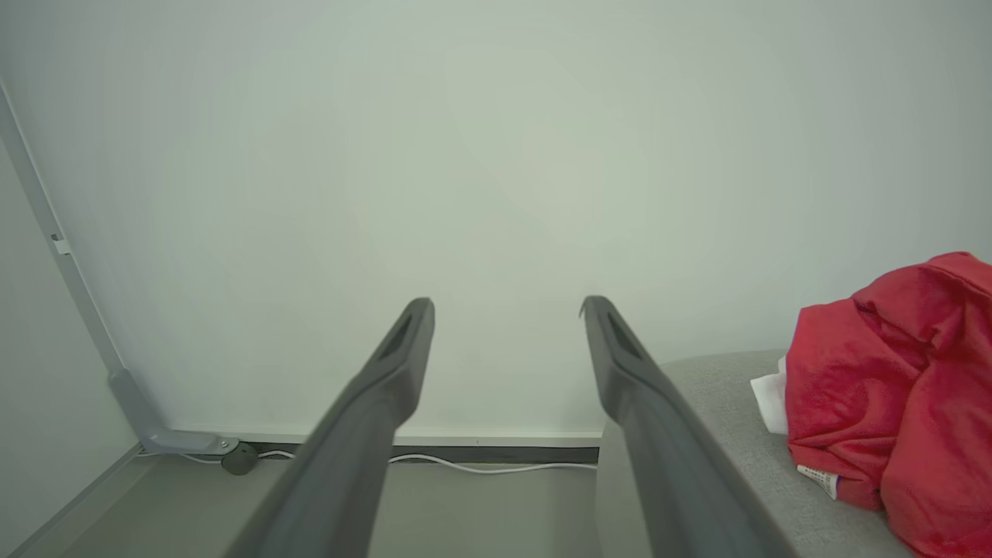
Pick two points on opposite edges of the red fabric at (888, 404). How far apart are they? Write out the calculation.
Actual size ≈ 13.1 cm
Edge pixels: (888, 273), (888, 517)
Size in pixels = 517 - 273 = 244 px
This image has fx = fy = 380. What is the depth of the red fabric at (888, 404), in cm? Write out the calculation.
Depth = focal length * actual size / size in pixels = 380 * 13.1 / 244 = 20.4 cm
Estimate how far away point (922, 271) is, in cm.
19.3
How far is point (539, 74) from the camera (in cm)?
43.2
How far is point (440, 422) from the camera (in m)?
0.636
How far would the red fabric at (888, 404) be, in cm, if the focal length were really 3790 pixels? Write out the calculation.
Depth = focal length * actual size / size in pixels = 3790 * 13.1 / 244 = 203.5 cm
